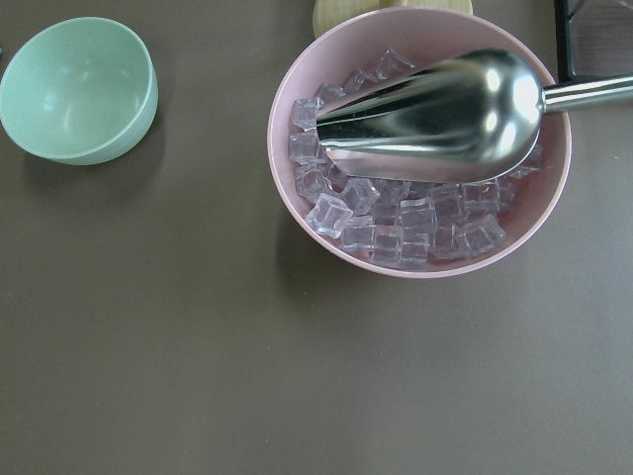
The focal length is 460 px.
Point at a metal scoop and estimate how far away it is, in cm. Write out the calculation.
Position in the image: (460, 121)
Endpoints: (457, 57), (500, 174)
Span in the image = √((500 - 457)² + (174 - 57)²) = 125 px
True span ≈ 8.1 cm
Depth = focal length · true span / span in the image = 460 · 8.1 / 125 = 29.8 cm
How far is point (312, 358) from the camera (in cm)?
36.4
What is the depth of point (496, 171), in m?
0.299
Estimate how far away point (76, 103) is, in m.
0.431
